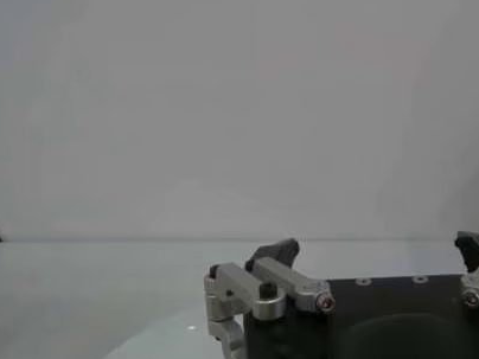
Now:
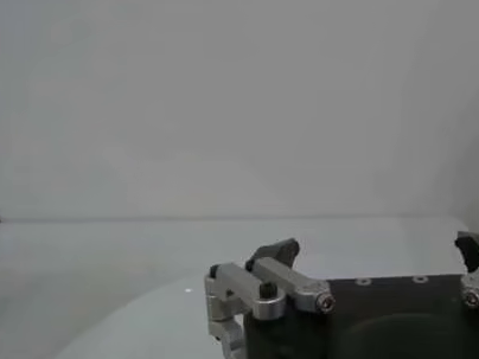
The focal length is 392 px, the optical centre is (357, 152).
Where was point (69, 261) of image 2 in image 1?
[69, 285]
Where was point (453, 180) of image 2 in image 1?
[461, 205]
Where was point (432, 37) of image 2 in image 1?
[441, 61]
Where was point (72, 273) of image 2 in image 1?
[72, 298]
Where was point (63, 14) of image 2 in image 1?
[73, 34]
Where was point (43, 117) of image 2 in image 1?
[49, 136]
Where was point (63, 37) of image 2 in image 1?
[72, 57]
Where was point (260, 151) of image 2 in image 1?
[266, 173]
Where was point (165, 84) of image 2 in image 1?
[172, 105]
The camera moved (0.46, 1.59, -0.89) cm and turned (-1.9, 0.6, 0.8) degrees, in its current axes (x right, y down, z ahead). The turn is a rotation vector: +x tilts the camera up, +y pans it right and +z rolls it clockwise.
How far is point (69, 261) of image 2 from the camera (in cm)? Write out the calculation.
Same point in image 1: (69, 285)
Lens distortion: too large to triangulate
Depth ≈ 48.7 cm
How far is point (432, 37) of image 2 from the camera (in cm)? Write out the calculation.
Same point in image 1: (441, 61)
Lens distortion: small
Corrected for the turn = (441, 61) rotated by (1.9, -0.6, -0.8) degrees = (436, 46)
Shift in y = 46 − 37 = 9 px, too small to triangulate
Depth ≈ 57.7 cm
